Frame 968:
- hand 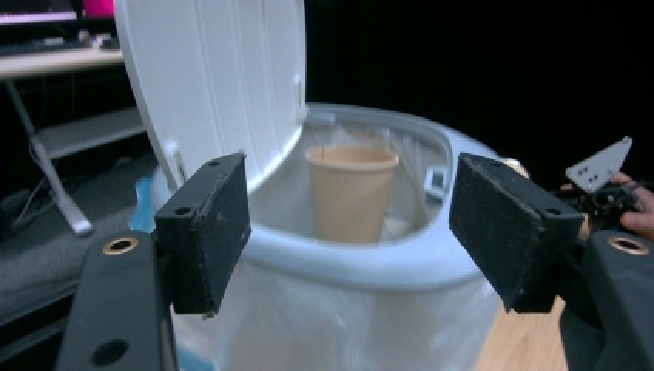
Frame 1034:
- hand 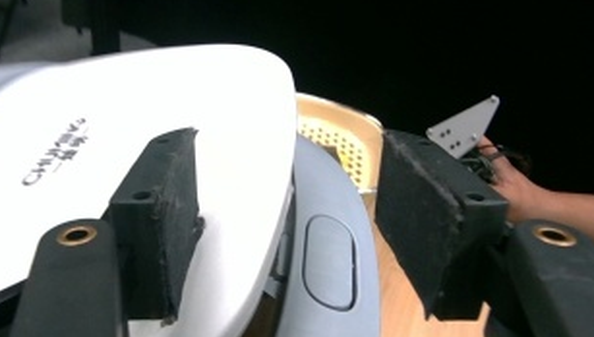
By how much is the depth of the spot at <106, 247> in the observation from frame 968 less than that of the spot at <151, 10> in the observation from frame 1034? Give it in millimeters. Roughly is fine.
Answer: 1499
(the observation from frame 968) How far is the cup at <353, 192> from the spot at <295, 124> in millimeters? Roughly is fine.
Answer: 85
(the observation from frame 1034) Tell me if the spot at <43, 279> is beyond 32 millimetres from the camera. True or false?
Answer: true
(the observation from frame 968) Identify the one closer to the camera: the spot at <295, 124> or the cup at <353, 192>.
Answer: cup at <353, 192>
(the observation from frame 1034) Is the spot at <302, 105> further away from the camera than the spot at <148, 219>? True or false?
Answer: true
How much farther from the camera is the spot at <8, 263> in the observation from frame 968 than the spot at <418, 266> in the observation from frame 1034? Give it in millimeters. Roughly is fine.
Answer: 1268
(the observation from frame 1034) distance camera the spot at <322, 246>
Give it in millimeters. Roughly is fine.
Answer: 159
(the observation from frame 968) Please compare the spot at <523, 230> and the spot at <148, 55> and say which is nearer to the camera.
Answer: spot at <523, 230>
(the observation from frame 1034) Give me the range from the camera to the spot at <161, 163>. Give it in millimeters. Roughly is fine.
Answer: 88
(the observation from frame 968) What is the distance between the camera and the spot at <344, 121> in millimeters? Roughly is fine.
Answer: 294
